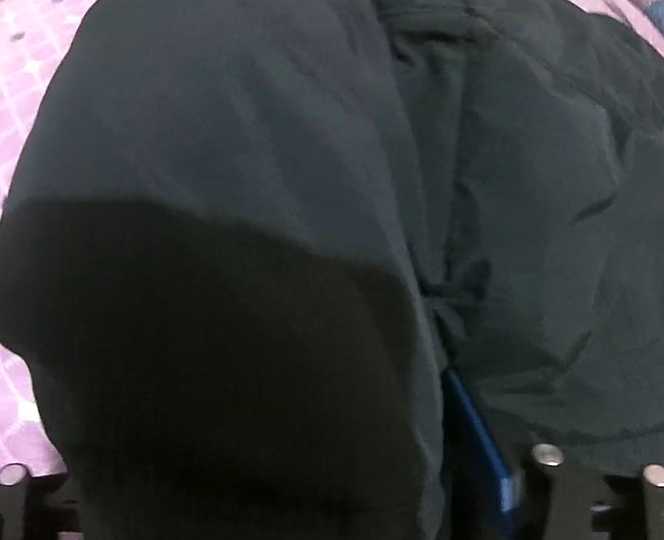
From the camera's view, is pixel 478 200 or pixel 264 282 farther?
pixel 478 200

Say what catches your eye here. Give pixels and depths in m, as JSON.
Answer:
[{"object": "jacket", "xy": [530, 197], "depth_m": 0.125}]

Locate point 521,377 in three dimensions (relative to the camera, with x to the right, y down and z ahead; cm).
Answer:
(6.1, 3.4, 11.8)

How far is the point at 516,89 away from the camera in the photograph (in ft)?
0.42

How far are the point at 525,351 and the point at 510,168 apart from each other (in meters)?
0.06

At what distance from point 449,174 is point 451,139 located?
1.2cm

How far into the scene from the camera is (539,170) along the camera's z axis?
4.95 inches

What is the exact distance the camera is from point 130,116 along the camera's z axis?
61mm

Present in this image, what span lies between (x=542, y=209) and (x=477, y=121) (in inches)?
1.46

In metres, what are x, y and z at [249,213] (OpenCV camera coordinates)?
(-0.013, -0.009, 0.065)

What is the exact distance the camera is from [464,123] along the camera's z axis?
125mm

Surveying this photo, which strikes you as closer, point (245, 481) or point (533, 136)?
point (245, 481)

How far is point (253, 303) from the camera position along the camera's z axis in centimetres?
6.2

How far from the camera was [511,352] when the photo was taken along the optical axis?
0.12 metres

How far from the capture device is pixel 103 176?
58 millimetres

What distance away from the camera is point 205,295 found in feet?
0.20
